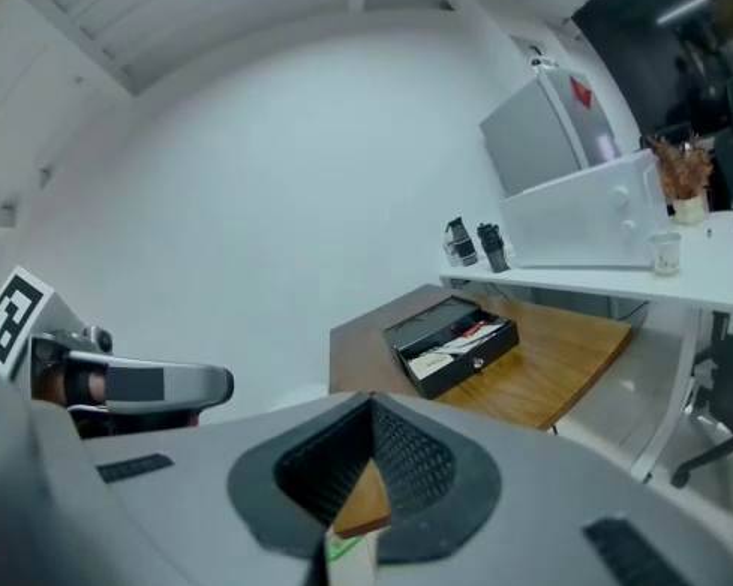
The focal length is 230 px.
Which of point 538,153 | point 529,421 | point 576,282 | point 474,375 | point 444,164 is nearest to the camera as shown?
point 529,421

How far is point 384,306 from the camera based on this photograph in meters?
1.170

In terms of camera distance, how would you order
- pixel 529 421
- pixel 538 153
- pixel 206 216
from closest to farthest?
pixel 529 421 < pixel 538 153 < pixel 206 216

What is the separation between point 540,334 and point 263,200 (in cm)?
123.1

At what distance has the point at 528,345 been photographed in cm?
40.1

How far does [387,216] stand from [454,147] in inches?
24.46

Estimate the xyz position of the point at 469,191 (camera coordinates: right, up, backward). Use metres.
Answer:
(0.609, 0.599, -1.196)

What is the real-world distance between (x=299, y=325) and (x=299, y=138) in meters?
0.989

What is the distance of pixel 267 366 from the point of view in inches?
45.10

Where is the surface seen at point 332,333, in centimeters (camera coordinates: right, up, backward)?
(-17.0, -20.1, -110.7)

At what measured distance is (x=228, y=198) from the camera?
3.325 ft

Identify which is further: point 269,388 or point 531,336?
point 269,388

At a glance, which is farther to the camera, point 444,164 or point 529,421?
point 444,164

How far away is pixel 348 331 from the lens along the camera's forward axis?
1025 millimetres

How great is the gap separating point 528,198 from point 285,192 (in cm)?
104.7

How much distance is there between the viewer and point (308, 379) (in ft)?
3.896

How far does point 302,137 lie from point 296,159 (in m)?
0.135

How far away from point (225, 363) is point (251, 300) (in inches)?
15.47

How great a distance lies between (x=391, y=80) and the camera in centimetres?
105.1

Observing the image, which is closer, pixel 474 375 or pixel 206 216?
pixel 474 375

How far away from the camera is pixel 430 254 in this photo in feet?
3.965

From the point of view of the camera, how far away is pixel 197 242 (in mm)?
1013

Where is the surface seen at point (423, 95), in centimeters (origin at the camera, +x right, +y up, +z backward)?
(34.5, 120.4, -108.9)
